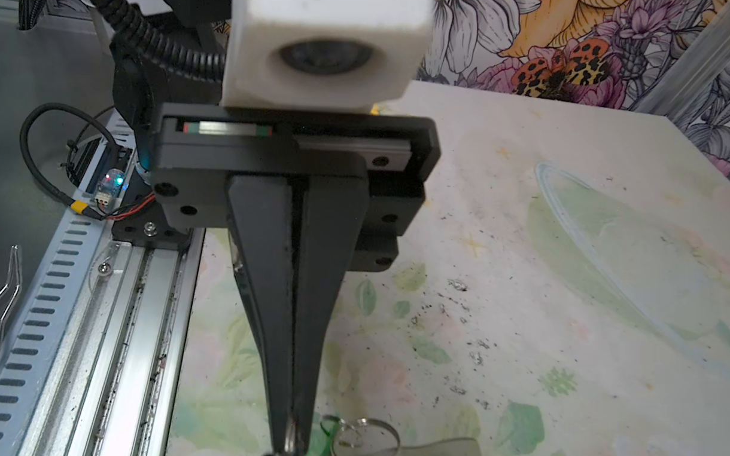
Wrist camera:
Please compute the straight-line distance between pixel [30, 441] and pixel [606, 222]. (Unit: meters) About 0.601 meters apart.
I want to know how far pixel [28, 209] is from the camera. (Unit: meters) Around 0.317 meters.
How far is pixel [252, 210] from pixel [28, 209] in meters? I'd say 0.339 meters.
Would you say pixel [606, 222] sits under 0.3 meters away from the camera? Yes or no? No
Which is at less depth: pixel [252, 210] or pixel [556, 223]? Pretty sure it's pixel [252, 210].
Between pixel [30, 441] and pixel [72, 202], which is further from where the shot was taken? Pixel [72, 202], I'd say.
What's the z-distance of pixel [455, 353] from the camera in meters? 0.358 meters.
